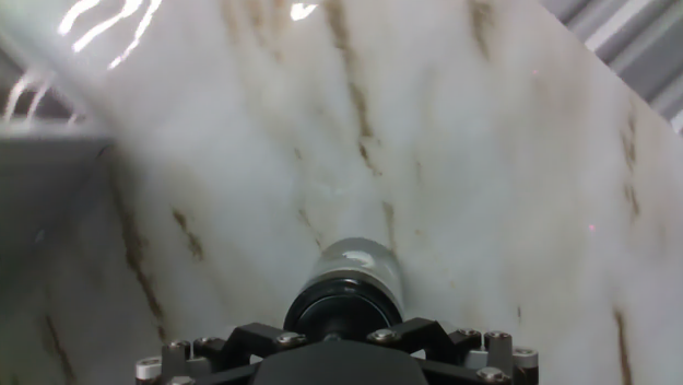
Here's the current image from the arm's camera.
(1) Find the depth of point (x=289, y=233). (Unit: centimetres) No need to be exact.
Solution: The depth is 36 cm.
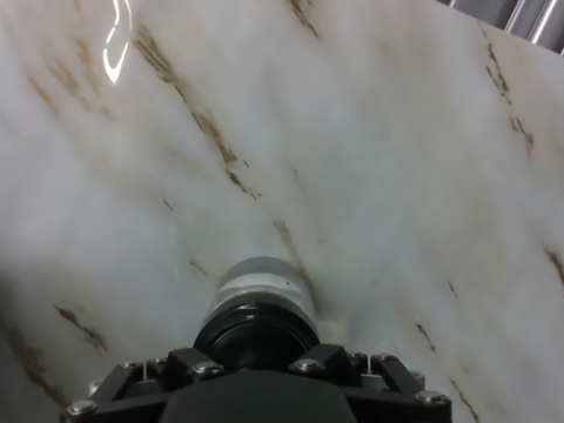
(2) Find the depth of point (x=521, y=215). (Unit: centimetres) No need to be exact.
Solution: The depth is 35 cm.
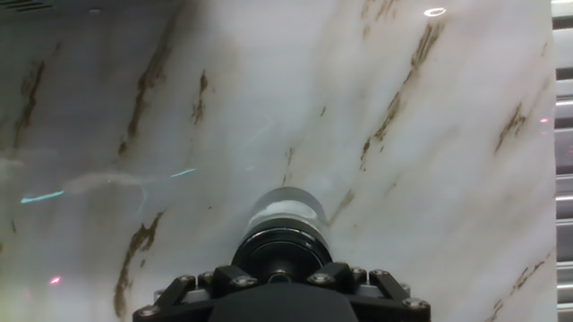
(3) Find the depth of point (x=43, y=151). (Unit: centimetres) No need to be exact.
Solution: The depth is 35 cm.
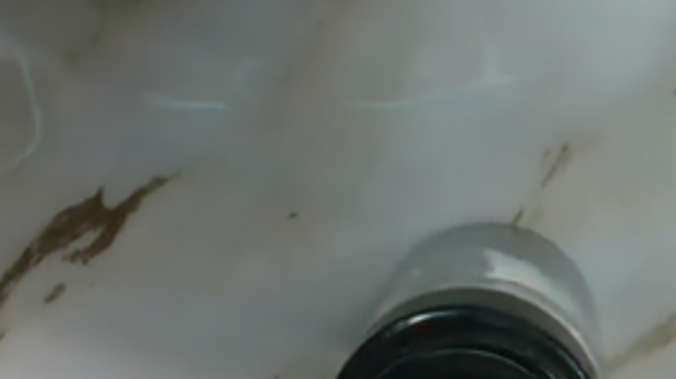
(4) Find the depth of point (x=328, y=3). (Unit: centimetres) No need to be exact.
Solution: The depth is 36 cm.
